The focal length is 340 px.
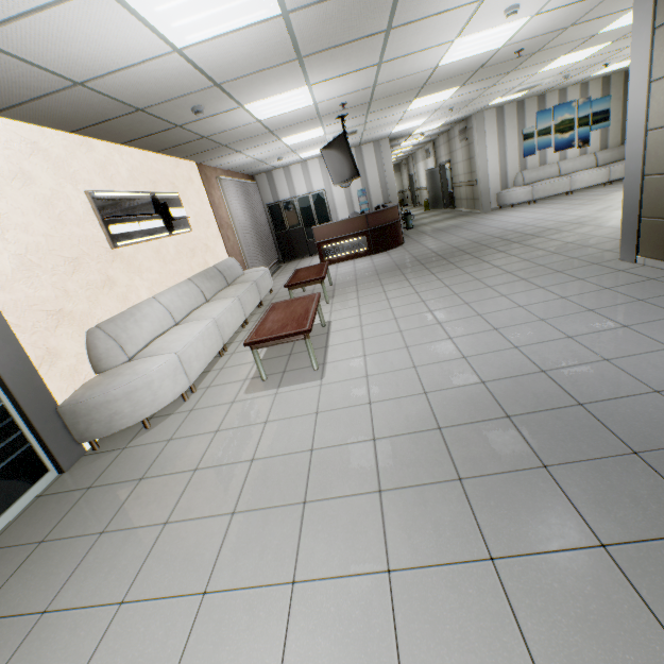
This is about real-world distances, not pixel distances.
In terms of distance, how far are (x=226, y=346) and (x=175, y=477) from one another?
2.97 meters

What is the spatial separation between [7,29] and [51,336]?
2467mm

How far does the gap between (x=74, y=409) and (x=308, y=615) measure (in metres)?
2.96

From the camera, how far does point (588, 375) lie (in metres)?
2.72

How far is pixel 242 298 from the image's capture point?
20.8 feet

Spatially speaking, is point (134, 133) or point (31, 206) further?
point (134, 133)

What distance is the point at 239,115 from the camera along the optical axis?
5215mm

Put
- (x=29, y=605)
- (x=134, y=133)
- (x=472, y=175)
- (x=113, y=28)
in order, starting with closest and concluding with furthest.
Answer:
(x=29, y=605), (x=113, y=28), (x=134, y=133), (x=472, y=175)

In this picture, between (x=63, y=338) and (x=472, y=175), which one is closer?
(x=63, y=338)

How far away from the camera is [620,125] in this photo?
37.9ft

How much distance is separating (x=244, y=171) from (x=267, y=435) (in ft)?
33.5

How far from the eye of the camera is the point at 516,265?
584cm

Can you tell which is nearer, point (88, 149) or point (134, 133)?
point (88, 149)

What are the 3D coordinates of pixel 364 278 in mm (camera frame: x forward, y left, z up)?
(7608, -730, 1185)

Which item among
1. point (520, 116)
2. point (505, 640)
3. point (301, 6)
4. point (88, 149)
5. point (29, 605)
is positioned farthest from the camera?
point (520, 116)

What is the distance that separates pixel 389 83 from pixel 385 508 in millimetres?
6312

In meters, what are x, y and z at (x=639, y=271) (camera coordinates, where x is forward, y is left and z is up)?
(4.36, -3.91, 0.77)

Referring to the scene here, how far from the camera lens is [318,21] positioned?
315 centimetres

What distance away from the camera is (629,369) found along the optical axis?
268 cm

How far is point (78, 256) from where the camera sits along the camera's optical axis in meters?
3.96

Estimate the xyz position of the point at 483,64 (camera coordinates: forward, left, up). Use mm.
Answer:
(6018, -2679, 4729)

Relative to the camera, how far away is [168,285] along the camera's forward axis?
18.6 feet

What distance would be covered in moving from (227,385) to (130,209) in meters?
3.09
